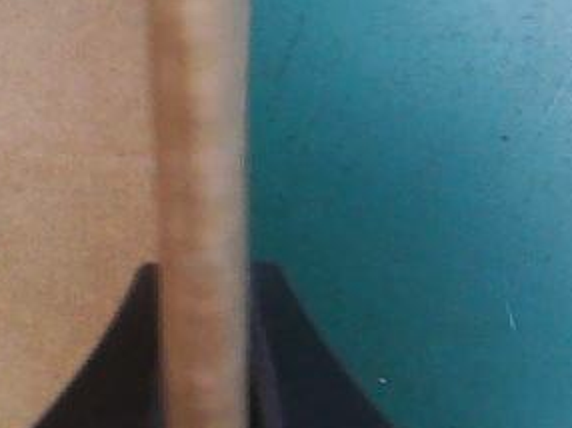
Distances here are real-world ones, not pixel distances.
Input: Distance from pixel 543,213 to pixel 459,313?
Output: Roughly 0.042 metres in a straight line.
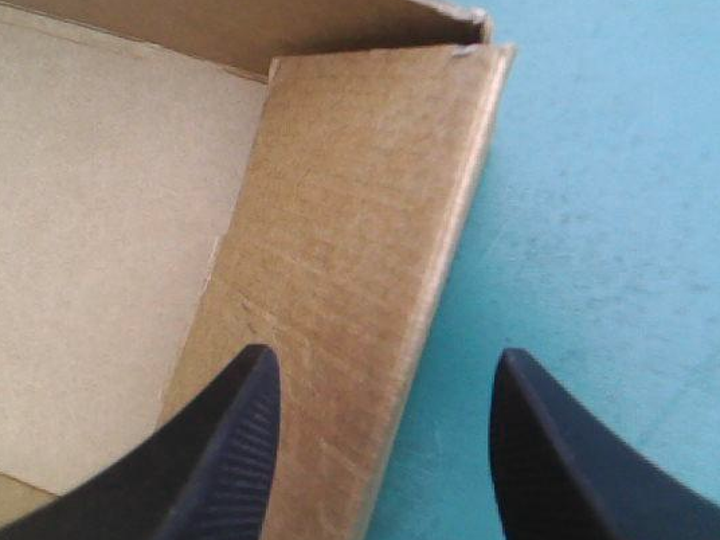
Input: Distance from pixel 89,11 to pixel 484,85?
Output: Roughly 0.173 metres in a straight line.
